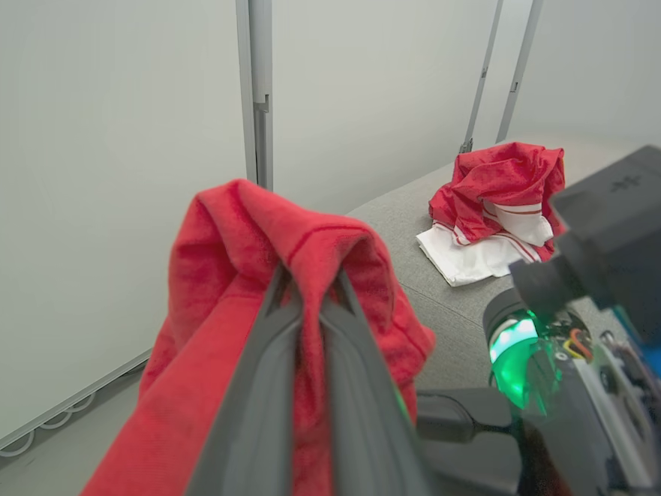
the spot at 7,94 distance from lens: 15.1in
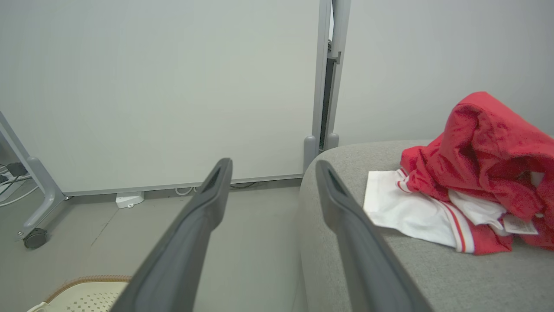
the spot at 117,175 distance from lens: 28.8in
